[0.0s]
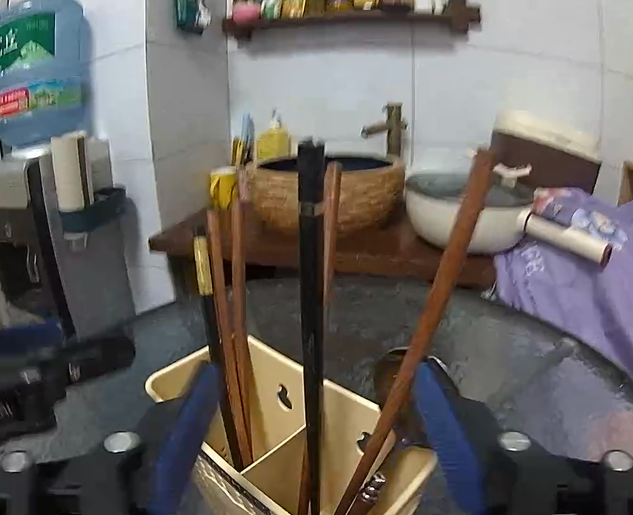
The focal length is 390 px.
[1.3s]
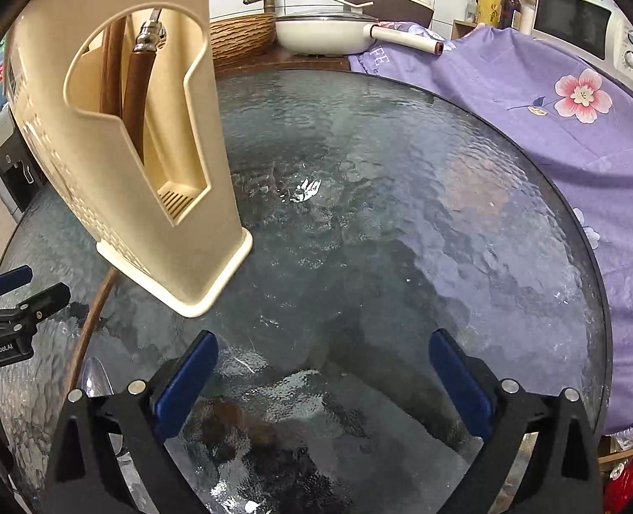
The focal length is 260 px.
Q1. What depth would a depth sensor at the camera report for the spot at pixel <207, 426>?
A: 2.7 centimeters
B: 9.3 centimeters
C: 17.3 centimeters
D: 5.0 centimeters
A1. B

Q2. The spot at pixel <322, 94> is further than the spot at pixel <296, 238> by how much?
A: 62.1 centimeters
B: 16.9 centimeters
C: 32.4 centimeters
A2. B

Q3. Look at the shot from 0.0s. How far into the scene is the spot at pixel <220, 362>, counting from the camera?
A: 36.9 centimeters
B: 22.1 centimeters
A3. B

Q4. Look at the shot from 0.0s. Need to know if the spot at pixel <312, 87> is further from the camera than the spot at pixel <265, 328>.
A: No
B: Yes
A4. B

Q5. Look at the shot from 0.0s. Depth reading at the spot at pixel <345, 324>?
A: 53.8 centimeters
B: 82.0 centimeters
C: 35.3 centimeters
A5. A

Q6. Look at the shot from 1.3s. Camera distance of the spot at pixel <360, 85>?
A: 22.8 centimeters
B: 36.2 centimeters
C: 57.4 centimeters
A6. B

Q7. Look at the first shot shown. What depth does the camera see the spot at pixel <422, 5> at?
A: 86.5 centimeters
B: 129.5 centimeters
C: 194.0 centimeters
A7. A

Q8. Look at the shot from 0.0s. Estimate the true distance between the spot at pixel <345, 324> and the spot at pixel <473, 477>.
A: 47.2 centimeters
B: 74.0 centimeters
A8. A

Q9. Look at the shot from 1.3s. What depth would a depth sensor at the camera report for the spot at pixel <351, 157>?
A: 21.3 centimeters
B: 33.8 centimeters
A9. A

